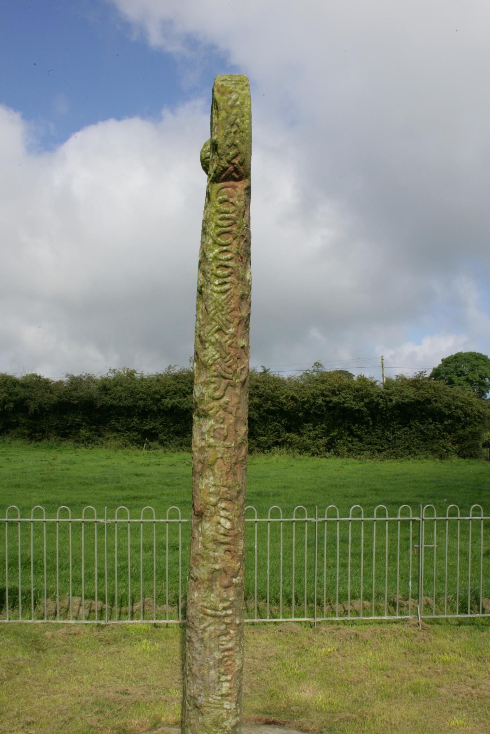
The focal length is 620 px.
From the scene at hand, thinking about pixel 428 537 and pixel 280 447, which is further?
pixel 280 447

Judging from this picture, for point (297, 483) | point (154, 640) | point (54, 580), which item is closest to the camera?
point (154, 640)

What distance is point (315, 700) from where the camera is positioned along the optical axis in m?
5.26

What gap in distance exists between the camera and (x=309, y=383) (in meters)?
26.0

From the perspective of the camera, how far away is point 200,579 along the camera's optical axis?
3.73 meters

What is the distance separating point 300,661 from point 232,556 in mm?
3029

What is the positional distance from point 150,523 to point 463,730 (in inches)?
330

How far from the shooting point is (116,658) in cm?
608

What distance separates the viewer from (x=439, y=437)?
82.5 ft

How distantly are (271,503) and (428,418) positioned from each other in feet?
45.3

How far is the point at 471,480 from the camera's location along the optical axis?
684 inches

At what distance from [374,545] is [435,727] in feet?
7.66

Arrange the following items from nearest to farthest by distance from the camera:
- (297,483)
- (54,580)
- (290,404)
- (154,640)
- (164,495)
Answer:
(154,640), (54,580), (164,495), (297,483), (290,404)

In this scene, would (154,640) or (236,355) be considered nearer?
(236,355)

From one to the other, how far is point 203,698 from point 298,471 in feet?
52.6

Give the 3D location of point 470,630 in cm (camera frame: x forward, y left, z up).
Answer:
(699, -258, -302)

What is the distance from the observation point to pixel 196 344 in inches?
155

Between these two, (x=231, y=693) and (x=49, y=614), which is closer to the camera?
(x=231, y=693)

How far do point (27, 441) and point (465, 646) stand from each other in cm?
2359

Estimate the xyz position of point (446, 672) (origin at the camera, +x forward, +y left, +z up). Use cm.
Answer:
(587, -194, -295)

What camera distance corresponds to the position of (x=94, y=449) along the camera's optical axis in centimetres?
2555

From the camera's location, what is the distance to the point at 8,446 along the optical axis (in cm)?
2608

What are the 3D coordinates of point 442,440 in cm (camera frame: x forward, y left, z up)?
(2510, -800, -300)
